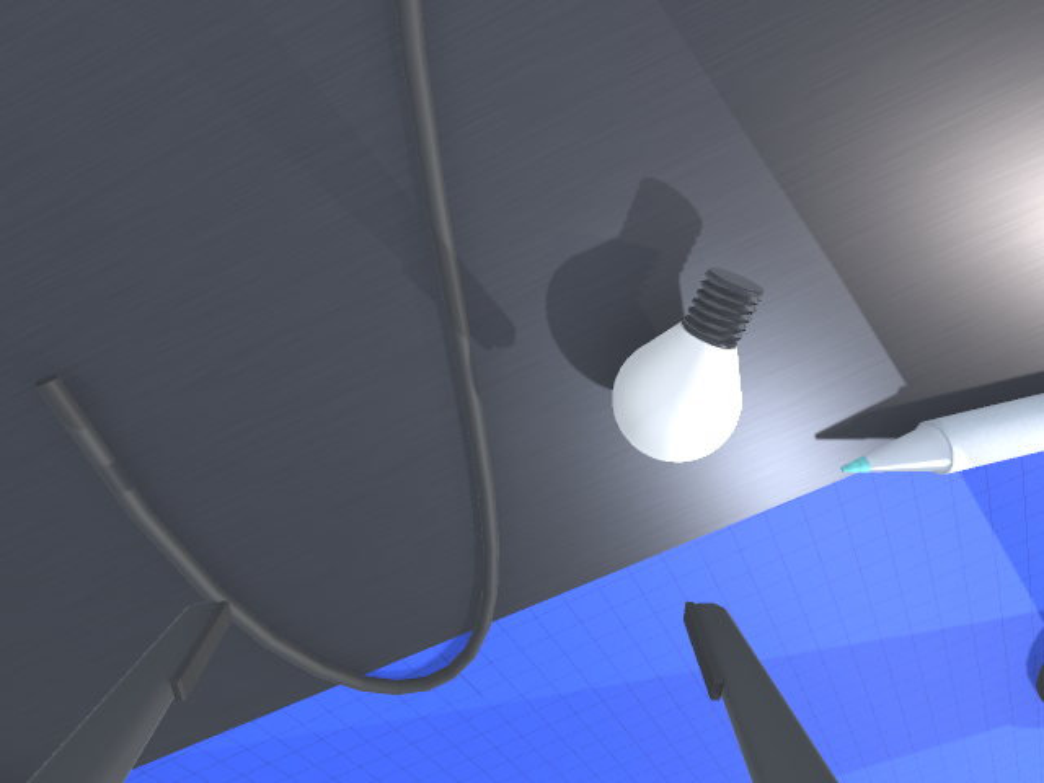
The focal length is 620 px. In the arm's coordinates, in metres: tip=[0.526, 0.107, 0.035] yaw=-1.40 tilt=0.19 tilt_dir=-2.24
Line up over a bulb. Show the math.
Bulb: at (689, 376)
Going straight down, the gripper lands at: (451, 481)
Gap right in the image ≈ 0.045 m
Gap up in the image ≈ 0.038 m
Image right, in the arm's axes = (cos(yaw), sin(yaw)) = (cos(-1.40), sin(-1.40)) = (0.170, -0.985)
Image up, in the arm's axes = (-sin(yaw), cos(yaw)) = (0.985, 0.170)
Move = gap right · image right + gap up · image up = 0.045 · (0.170, -0.985) + 0.038 · (0.985, 0.170) = (0.045, -0.038) m
New position = tip + move = (0.526, 0.107) + (0.045, -0.038) = (0.571, 0.069) m
Length of the move = √(0.045² + (-0.038)²) = 0.059 m
Lined up already (within 0.02 m)? 0.059 ≥ 0.02, so no
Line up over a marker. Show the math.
Marker: at (963, 439)
Going straight down, the gripper lands at: (451, 481)
Gap right in the image ≈ 0.123 m
Gap up in the image ≈ 0.010 m
Image right, in the arm's axes = (cos(yaw), sin(yaw)) = (cos(-1.40), sin(-1.40)) = (0.170, -0.985)
Image up, in the arm's axes = (-sin(yaw), cos(yaw)) = (0.985, 0.170)
Move = gap right · image right + gap up · image up = 0.123 · (0.170, -0.985) + 0.010 · (0.985, 0.170) = (0.031, -0.119) m
New position = tip + move = (0.526, 0.107) + (0.031, -0.119) = (0.557, -0.012) m
Length of the move = √(0.031² + (-0.119)²) = 0.123 m
Lined up already (within 0.02 m)? 0.123 ≥ 0.02, so no
